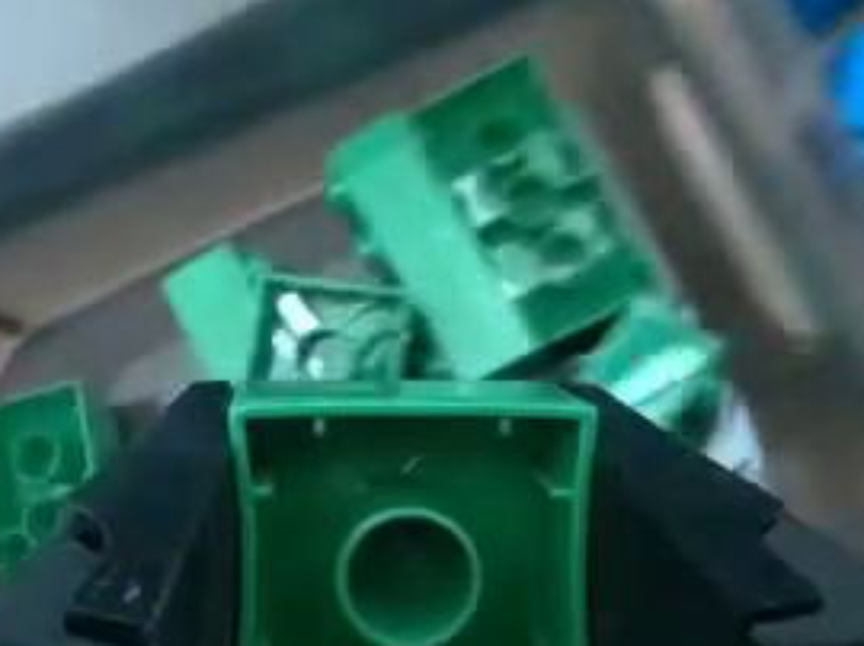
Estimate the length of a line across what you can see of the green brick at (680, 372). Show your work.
Actual span ≈ 2.6 cm
Opposite edges: (611, 330), (723, 398)
Span in the image = √((723 − 611)² + (398 − 330)²) = 131 px
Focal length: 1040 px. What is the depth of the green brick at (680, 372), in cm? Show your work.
Depth = focal length × actual span ÷ span in the image = 1040 × 2.6 ÷ 131 = 20.6 cm
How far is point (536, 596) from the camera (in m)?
0.091
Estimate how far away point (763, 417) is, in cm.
22.9
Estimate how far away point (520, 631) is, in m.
0.092
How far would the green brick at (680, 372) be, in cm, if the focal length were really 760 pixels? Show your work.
Depth = focal length × actual span ÷ span in the image = 760 × 2.6 ÷ 131 = 15.1 cm
